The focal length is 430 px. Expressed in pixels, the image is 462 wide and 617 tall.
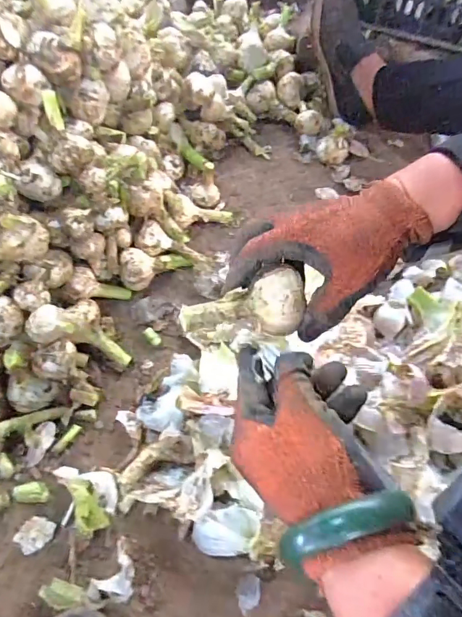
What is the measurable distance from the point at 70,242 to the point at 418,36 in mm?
664

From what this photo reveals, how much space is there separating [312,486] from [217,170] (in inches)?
23.06

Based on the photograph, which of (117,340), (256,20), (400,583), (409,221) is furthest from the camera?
(256,20)

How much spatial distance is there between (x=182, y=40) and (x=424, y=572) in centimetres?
77.1

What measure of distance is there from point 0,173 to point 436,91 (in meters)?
0.679

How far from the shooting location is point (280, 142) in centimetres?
76.1

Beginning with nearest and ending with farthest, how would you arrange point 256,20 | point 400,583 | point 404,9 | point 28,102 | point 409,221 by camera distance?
point 400,583 < point 409,221 < point 28,102 < point 404,9 < point 256,20

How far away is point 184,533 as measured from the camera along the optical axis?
1.601ft

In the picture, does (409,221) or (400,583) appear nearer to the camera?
(400,583)

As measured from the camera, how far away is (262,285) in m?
0.318

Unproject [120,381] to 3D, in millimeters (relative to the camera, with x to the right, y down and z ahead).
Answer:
(-147, 96, 580)

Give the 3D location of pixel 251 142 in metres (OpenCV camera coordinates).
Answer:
(0.035, -0.291, 0.742)

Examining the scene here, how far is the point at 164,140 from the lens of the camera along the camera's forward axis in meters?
0.676

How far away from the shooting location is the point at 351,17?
69.4cm

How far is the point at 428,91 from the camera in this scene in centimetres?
70.8

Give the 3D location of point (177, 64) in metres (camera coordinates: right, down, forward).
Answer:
(-0.087, -0.397, 0.679)

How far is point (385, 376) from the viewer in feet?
1.654

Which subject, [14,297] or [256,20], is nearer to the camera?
[14,297]

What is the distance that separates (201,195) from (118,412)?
33.8cm

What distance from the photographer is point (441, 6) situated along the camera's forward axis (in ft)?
2.214

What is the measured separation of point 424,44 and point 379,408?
2.043ft

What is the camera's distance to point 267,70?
74.3cm
